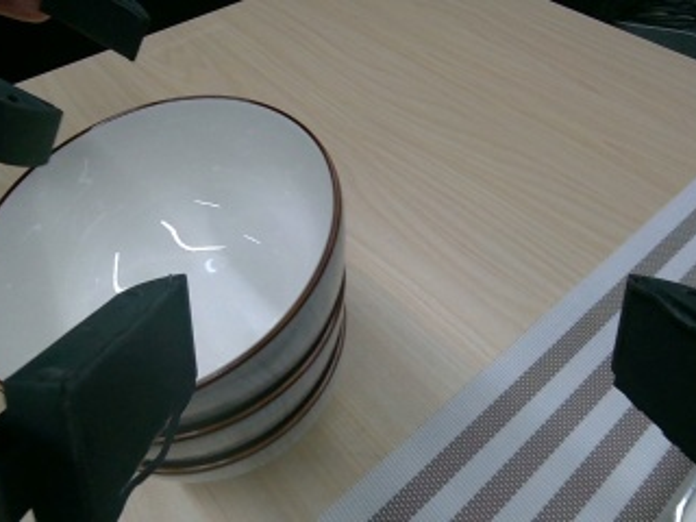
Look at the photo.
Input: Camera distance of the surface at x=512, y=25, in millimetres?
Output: 461 mm
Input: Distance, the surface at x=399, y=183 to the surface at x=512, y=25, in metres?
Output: 0.259 m
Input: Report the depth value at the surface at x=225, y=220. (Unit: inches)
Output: 7.3 in
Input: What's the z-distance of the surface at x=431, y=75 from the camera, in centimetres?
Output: 40.8 cm
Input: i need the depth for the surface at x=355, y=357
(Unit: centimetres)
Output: 24.9 cm
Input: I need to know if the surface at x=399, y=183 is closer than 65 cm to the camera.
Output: yes
